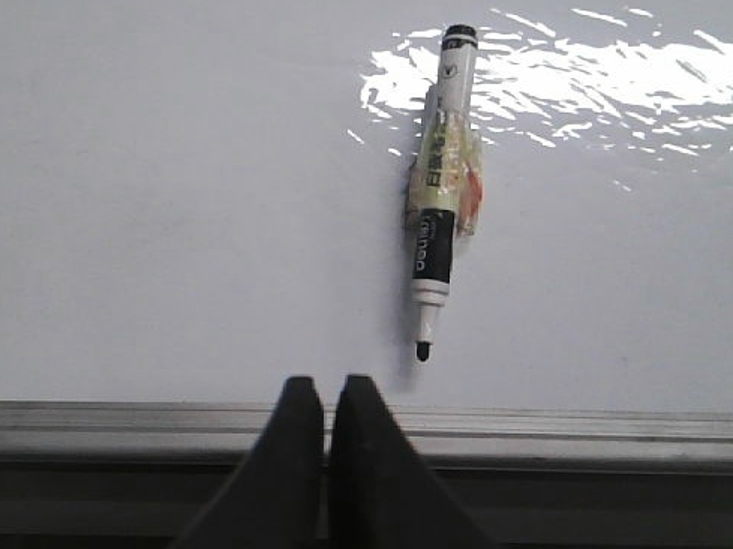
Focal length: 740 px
- Checking: how far is pixel (490,389) from my camera right now?
- 28.9 cm
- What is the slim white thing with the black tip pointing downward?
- A whiteboard marker
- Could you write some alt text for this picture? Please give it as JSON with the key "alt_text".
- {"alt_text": "An uncapped black and white marker with a yellowish taped wrap against a glossy white board, above a metal rail and dark gripper fingers."}
- Give the depth of pixel (180,419) relative to the camera.
- 26.5 cm
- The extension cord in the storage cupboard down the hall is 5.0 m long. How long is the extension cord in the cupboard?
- The extension cord is 5.0 m long.
- Tell me the distance between the camera and pixel (421,402).
- 28.4 cm
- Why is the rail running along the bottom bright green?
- The rail isn't green; it is a silvery grey.
